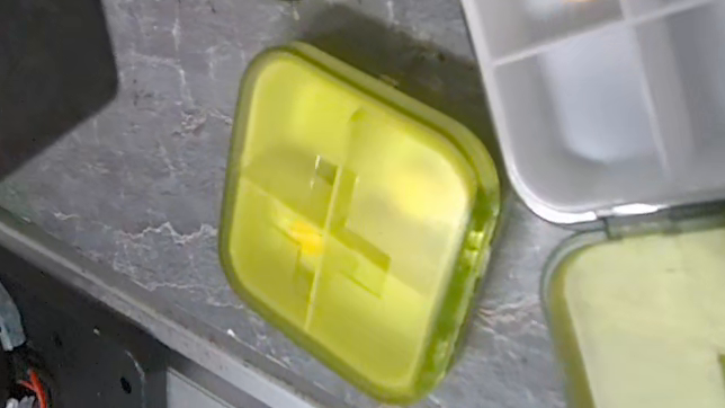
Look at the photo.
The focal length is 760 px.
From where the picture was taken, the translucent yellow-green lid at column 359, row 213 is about 17.4 cm away.
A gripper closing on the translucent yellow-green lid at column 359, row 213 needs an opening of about 7.0 cm.
